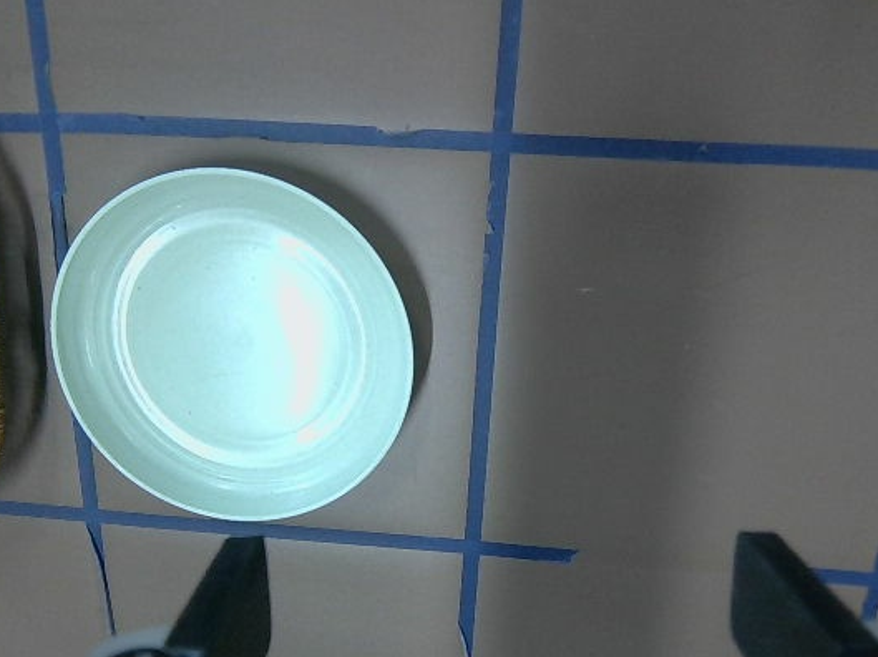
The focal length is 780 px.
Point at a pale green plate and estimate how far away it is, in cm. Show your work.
Pixel: (233, 344)
Edge pixels: (50, 345), (412, 345)
Span in the image = 412 - 50 = 362 px
True span ~ 19.8 cm
Depth = focal length * true span / span in the image = 780 * 19.8 / 362 = 42.7 cm
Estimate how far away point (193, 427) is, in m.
0.45
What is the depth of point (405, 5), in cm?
37.6
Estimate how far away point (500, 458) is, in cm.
45.0
